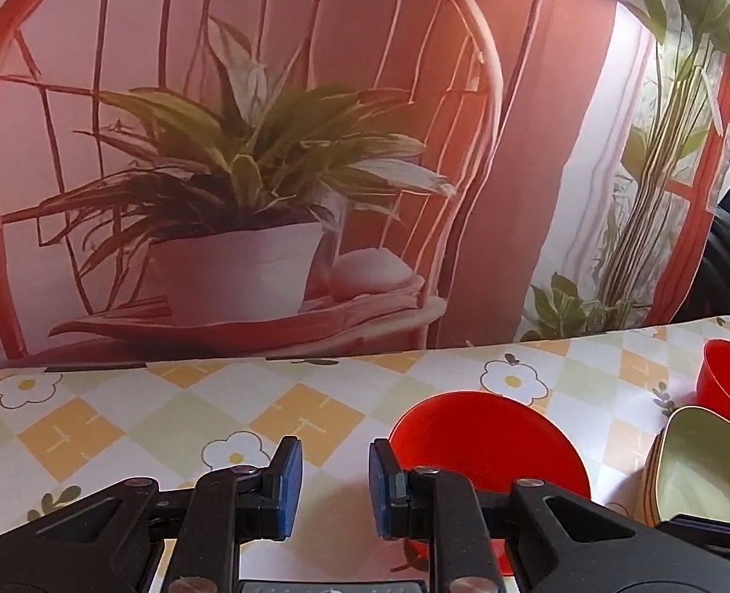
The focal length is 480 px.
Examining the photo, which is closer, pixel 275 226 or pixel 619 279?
pixel 275 226

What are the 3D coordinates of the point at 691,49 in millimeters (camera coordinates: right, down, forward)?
(402, -309, 421)

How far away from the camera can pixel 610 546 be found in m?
0.061

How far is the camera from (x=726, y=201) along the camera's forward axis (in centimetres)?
68.1

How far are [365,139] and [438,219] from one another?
121 mm

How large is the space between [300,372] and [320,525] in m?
0.129

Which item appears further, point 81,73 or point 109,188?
point 109,188

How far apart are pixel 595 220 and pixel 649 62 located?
206mm

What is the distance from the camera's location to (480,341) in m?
0.561

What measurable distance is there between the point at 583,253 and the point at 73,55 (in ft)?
1.835

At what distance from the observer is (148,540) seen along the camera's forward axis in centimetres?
7.7

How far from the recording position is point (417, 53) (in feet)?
1.036

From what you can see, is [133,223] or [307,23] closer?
[307,23]

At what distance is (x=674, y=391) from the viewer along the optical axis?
383mm

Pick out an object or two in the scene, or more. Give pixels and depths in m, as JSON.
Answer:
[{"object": "plates", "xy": [718, 479], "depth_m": 0.275}]

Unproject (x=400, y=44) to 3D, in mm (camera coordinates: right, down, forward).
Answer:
(28, -180, 306)

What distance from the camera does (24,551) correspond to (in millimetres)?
54

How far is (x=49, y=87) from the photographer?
21.5 cm
